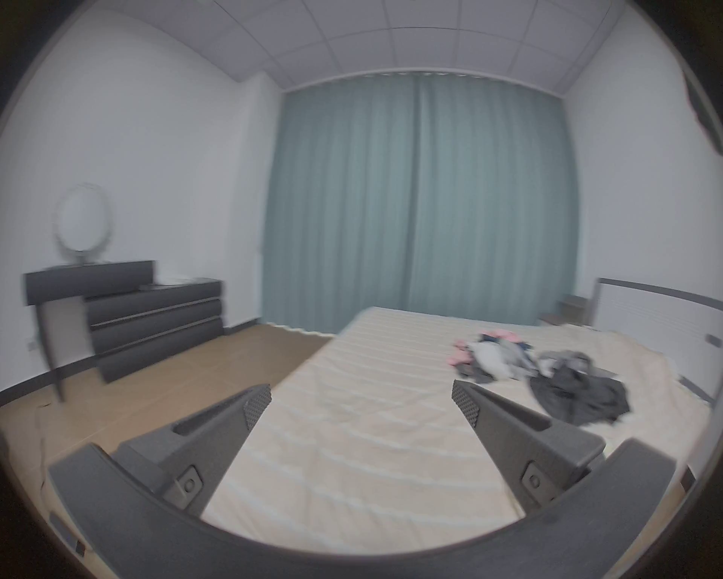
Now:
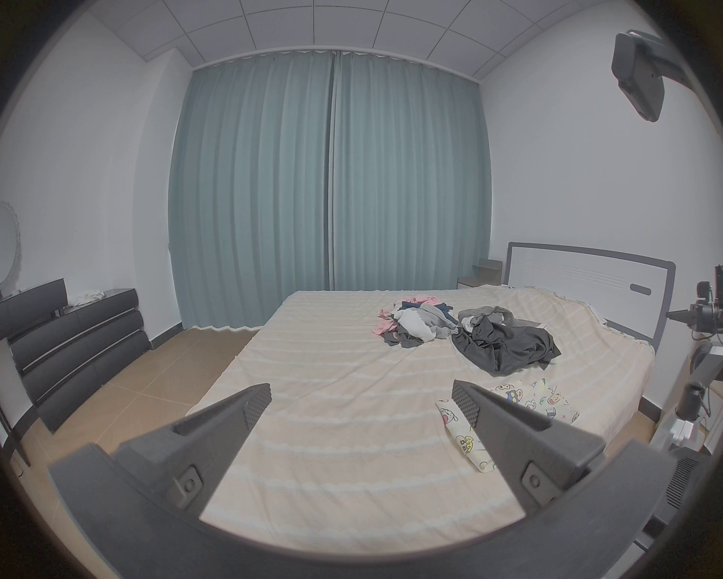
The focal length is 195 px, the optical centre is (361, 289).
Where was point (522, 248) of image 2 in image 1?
[612, 285]
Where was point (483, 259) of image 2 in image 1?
[569, 294]
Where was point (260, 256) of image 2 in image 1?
[341, 269]
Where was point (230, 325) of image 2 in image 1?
[303, 328]
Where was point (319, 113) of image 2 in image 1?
[403, 135]
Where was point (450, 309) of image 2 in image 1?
[529, 348]
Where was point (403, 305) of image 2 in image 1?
[482, 338]
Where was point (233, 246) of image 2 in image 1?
[318, 256]
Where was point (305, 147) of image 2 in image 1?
[391, 167]
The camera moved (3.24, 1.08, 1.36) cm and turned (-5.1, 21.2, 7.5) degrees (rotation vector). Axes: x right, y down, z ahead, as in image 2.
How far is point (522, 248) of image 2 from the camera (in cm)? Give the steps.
Same point in image 1: (612, 285)
Lens distortion: too large to triangulate
Depth ≈ 142.9 cm
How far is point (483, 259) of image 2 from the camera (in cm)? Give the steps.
Same point in image 1: (569, 294)
Lens distortion: too large to triangulate
Depth ≈ 195.4 cm
